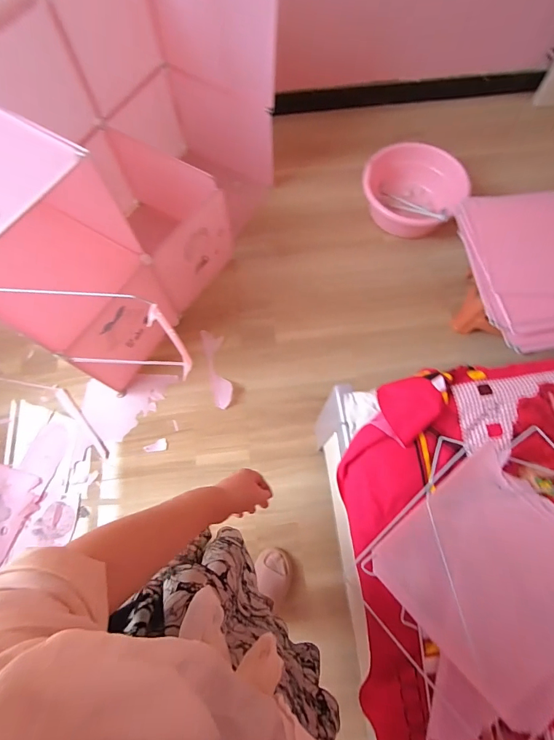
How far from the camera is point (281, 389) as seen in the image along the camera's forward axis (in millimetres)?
1335

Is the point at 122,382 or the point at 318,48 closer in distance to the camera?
the point at 122,382

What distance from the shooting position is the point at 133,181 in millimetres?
1589

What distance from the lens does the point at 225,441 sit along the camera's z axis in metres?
1.297

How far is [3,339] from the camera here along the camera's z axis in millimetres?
1421

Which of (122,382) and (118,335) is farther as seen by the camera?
(122,382)

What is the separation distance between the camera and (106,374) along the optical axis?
1.216 meters

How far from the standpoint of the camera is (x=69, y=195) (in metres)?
0.818

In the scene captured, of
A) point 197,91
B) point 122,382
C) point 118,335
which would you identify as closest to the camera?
point 118,335

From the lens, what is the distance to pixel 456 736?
59.9 cm

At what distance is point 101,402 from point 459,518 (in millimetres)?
1165

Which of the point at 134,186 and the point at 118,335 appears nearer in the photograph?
the point at 118,335

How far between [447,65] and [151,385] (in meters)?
2.173

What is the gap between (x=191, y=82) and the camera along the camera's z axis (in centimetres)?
144.4

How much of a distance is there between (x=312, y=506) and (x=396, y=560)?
0.536 m

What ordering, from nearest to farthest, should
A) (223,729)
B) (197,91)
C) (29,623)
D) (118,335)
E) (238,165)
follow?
(223,729)
(29,623)
(118,335)
(197,91)
(238,165)

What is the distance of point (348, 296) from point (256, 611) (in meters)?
1.339

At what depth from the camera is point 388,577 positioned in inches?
27.12

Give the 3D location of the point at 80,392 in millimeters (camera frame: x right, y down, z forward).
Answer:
(-723, 82, 1368)

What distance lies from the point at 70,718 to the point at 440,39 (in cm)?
263.5

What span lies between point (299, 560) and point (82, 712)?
1140 millimetres

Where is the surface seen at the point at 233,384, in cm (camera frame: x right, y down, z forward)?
(-15.6, 5.2, 134.2)

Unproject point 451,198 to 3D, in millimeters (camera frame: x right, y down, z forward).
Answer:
(743, -729, 1567)
